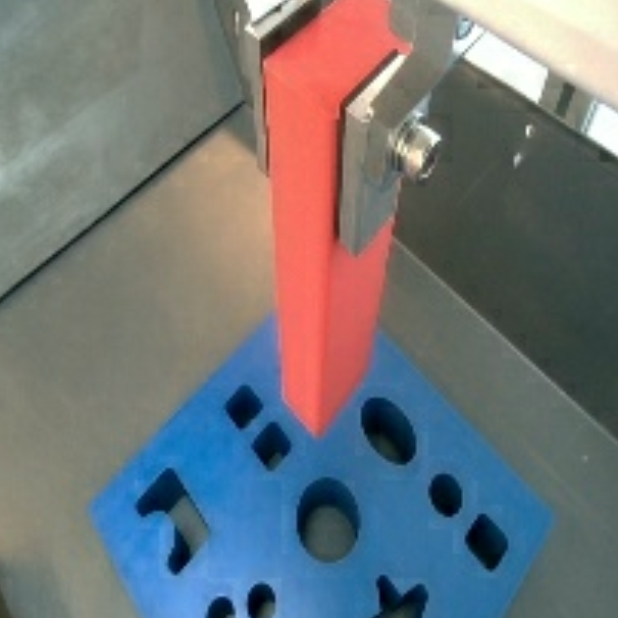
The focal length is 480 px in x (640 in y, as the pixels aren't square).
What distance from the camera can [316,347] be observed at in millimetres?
177

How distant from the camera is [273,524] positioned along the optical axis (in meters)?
0.324

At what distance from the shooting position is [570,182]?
355mm

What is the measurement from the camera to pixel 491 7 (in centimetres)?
7.3

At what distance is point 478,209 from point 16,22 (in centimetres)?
45.6

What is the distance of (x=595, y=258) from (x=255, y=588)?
0.993 feet

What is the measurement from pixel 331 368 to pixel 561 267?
0.272m

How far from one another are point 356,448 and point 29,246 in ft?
1.186

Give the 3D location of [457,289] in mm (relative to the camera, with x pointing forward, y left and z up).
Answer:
(458, -141, 14)

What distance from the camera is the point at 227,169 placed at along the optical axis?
53.5cm

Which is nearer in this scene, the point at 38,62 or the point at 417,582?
the point at 417,582

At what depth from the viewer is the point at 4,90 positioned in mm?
446

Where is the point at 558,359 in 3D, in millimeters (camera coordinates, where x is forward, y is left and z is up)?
(409, -211, -32)

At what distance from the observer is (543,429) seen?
401mm

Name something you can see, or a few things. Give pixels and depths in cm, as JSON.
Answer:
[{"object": "bar", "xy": [328, 261], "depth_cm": 14.9}, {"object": "blue block", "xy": [405, 521], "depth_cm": 32.4}]

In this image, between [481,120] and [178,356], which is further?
[178,356]

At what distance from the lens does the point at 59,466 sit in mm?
394

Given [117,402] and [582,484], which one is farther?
[117,402]
